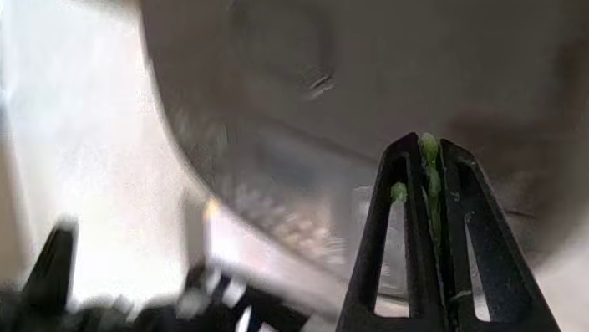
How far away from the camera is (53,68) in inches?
33.21

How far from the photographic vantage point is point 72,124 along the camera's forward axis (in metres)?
0.843

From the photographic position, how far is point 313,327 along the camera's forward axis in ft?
1.759

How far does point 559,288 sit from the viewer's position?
1.218ft
